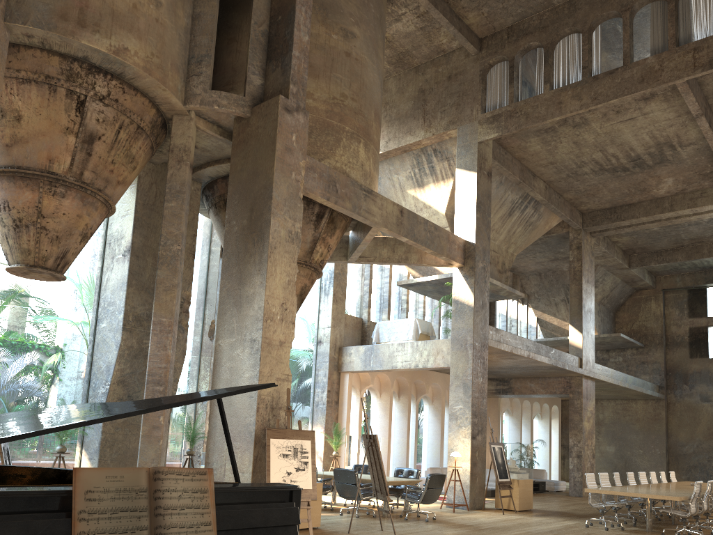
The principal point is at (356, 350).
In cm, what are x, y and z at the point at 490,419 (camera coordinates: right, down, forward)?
(528, 270, 2409)

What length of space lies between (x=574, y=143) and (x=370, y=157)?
21.9 feet

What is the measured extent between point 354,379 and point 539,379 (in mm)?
6834

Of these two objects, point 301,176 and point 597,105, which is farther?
point 597,105

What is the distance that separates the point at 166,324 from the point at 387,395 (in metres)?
10.5

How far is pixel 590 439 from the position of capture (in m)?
20.1

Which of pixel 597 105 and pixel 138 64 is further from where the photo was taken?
pixel 597 105

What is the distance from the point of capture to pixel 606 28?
17787 mm

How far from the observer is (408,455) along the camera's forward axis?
19260mm

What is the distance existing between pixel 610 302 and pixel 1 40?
1001 inches

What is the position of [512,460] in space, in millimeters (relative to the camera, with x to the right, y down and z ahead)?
(11886, 8400, 46527)

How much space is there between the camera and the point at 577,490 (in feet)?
63.7

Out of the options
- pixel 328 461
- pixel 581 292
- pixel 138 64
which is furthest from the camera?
pixel 581 292

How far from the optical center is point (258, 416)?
8477 mm

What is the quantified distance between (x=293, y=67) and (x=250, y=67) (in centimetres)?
74

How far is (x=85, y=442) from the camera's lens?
1105 cm

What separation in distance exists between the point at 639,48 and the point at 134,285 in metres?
16.8

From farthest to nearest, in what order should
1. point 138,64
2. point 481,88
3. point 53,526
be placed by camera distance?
point 481,88
point 138,64
point 53,526

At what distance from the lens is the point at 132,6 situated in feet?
27.6

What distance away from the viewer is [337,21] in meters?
11.9

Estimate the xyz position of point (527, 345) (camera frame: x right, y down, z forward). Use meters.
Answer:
(4.76, -0.14, 17.04)

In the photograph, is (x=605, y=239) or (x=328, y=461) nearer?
(x=328, y=461)

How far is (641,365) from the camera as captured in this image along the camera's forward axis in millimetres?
27398
